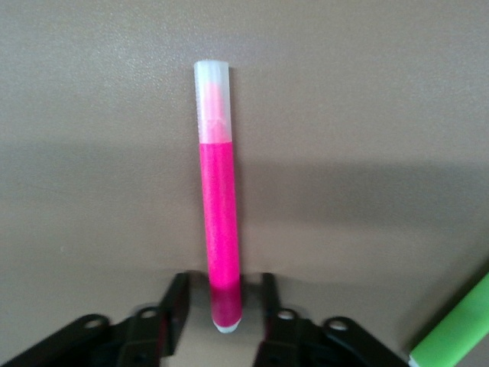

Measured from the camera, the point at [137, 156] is 15 cm away.
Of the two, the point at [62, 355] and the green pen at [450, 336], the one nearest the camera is the point at [62, 355].
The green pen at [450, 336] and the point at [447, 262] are 4 cm apart.
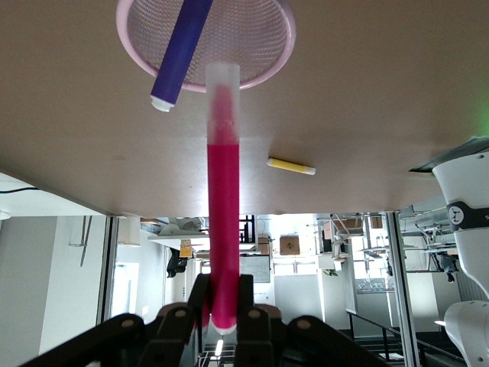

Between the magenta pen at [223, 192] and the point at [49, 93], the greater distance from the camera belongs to the point at [49, 93].
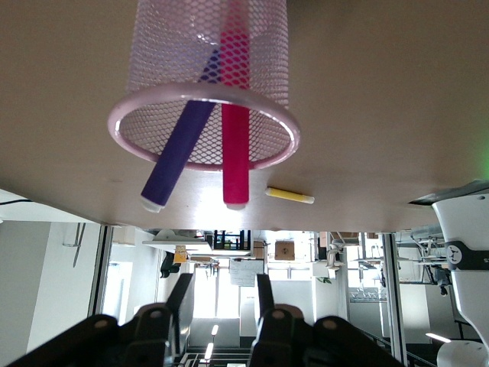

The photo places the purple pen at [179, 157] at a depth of 13 cm.
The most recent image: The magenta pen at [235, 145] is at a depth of 14 cm.
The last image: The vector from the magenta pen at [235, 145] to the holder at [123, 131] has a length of 5 cm.
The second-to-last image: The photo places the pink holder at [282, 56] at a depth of 17 cm.
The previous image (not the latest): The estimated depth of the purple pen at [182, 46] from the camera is 16 cm.
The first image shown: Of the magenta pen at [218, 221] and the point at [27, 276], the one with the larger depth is the point at [27, 276].
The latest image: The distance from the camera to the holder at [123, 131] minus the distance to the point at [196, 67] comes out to 3 cm.
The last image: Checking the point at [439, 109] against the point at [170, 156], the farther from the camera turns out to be the point at [439, 109].
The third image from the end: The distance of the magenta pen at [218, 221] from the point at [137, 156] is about 5 cm.
